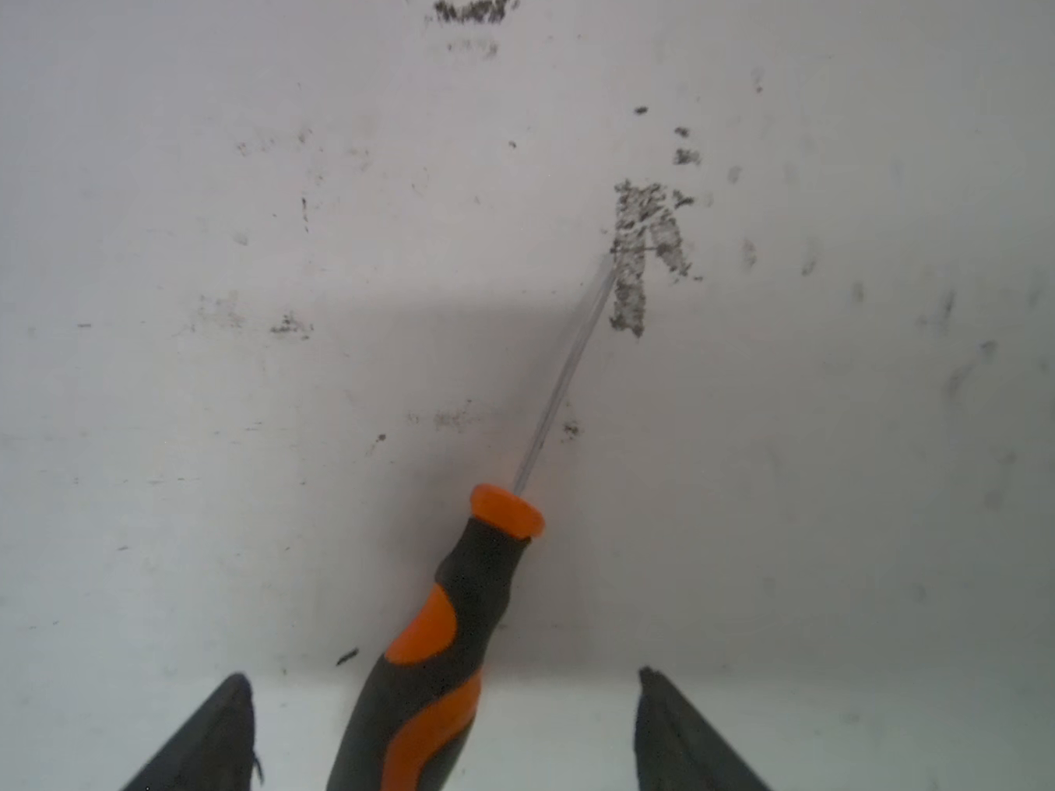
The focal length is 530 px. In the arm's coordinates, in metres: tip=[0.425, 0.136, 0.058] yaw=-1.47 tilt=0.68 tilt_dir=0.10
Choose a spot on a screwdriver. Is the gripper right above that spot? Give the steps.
Screwdriver: at (417, 701)
Spot straight below the gripper: (443, 668)
Gap right in the image: about -0.005 m
Gap up in the image: about -0.006 m
Image right, in the arm's axes = (cos(yaw), sin(yaw)) = (cos(-1.47), sin(-1.47)) = (0.101, -0.995)
Image up, in the arm's axes = (-sin(yaw), cos(yaw)) = (0.995, 0.101)
Move = gap right * image right + gap up * image up = -0.005 * (0.101, -0.995) + (-0.006) * (0.995, 0.101) = (-0.006, 0.004) m
New position = tip + move = (0.425, 0.136) + (-0.006, 0.004) = (0.419, 0.140) m
Distance to move = sqrt((-0.006)^2 + 0.004^2) = 0.007 m
Lined up (within 0.02 m)? 0.007 < 0.02, so yes
